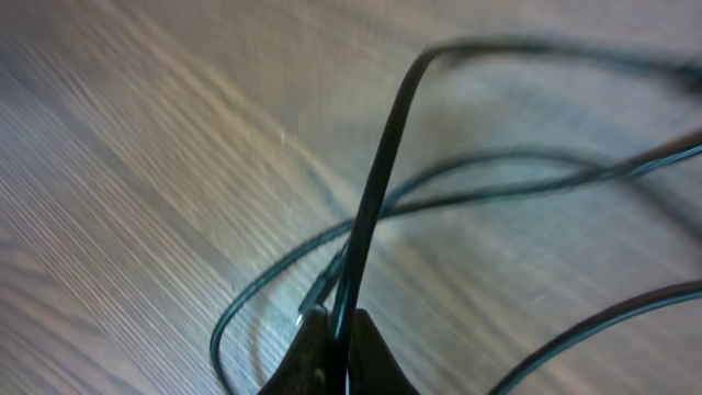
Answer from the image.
<question>Depth reading at the point at (566, 124) in inches?</question>
<answer>5.6 inches</answer>
<question>Report the depth value at the point at (580, 133). Report lengths in inches.</question>
<answer>5.6 inches</answer>
<question>Check which of the point at (301, 25) and the point at (79, 64) is farther from the camera.</question>
<answer>the point at (79, 64)</answer>
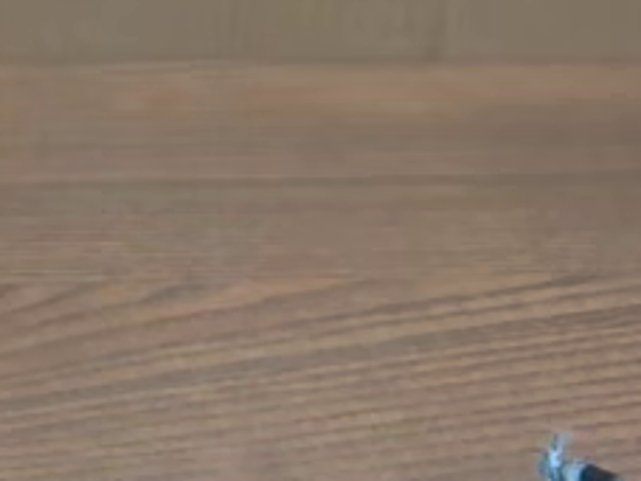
<question>Depth reading at the point at (586, 454) in inches?</question>
<answer>14.4 inches</answer>
<question>Report the depth value at the point at (541, 305). Report lengths in inches.</question>
<answer>17.3 inches</answer>
<question>Check which of the point at (158, 409) and the point at (37, 60) is farther from the camera.</question>
<answer>the point at (37, 60)</answer>
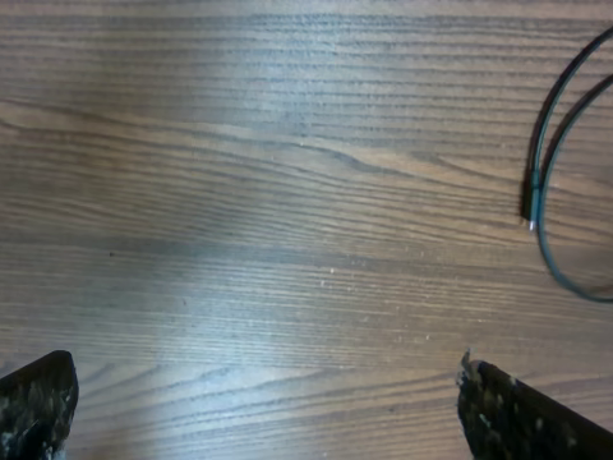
<question>Depth reading at the point at (567, 217) in inches?</question>
<answer>12.3 inches</answer>
<question>Report the depth value at the point at (351, 383). Report lengths in inches.</question>
<answer>12.5 inches</answer>
<question>Check which of the point at (106, 409) and the point at (152, 88) is farther from the camera.</question>
<answer>the point at (106, 409)</answer>
